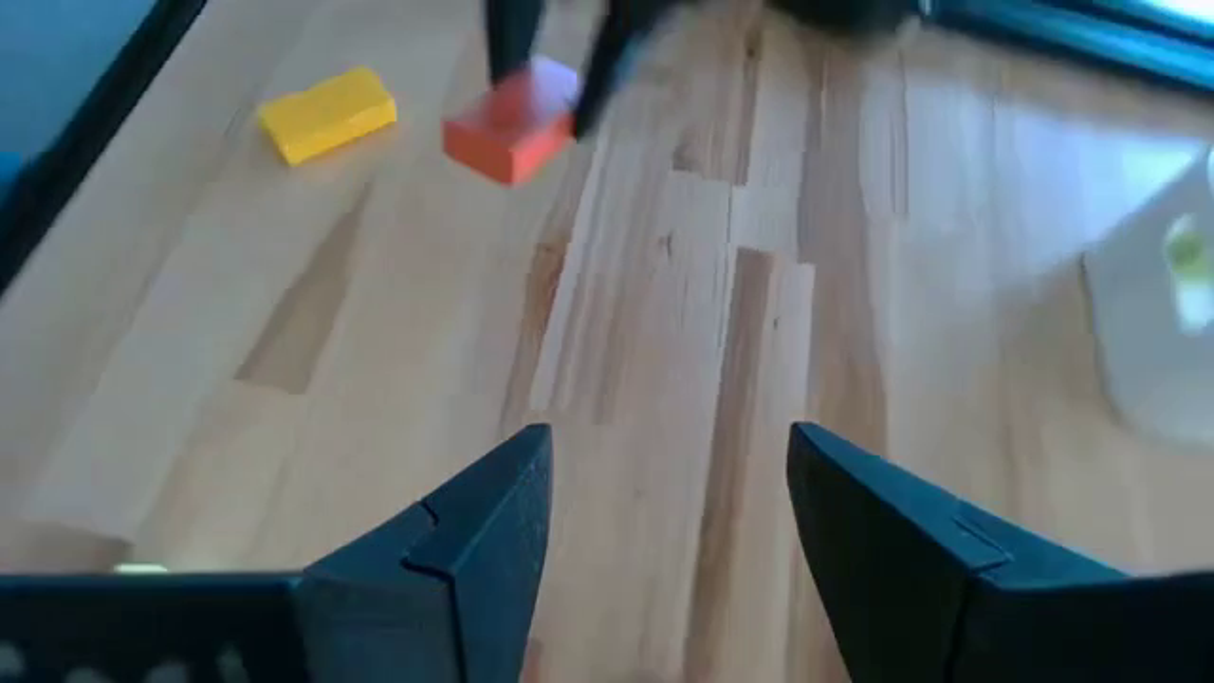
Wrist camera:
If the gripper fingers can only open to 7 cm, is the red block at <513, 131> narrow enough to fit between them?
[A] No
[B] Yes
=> [B] Yes
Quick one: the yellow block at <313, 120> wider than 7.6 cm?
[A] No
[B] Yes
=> [A] No
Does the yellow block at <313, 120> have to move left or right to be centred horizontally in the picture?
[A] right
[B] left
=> [A] right
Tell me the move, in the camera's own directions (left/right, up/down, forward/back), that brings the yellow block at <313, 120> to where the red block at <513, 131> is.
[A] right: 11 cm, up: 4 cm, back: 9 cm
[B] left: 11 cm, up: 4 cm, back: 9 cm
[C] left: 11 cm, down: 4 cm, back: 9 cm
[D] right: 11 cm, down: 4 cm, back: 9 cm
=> [D] right: 11 cm, down: 4 cm, back: 9 cm
